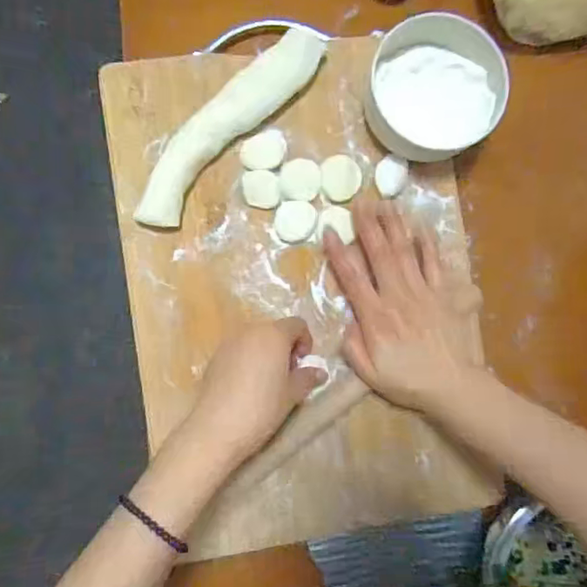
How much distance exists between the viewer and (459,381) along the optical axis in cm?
44.4

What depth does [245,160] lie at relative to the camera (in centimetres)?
47.2

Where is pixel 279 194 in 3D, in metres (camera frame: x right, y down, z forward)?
(-0.012, -0.084, 0.475)

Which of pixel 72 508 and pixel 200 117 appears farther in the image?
pixel 200 117

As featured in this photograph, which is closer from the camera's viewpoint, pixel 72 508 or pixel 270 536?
pixel 72 508

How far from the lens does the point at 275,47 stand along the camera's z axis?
18.08 inches

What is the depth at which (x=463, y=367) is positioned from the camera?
447 millimetres

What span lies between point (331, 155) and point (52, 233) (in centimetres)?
23.5

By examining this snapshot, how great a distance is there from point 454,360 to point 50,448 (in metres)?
0.318

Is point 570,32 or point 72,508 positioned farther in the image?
point 570,32

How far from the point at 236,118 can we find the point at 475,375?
0.286 meters

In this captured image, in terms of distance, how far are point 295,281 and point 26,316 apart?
0.211m

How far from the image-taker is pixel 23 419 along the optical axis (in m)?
0.407

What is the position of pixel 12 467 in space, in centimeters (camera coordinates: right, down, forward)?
(-20.1, 12.4, 39.9)

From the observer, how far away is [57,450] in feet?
1.380

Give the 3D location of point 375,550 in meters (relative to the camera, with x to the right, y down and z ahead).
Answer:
(0.070, 0.218, 0.473)

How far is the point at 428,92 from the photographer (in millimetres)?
471

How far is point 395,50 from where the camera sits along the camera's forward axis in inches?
18.94

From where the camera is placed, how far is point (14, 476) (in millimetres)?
399

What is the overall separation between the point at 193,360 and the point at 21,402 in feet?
0.434

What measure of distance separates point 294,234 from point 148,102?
0.553ft
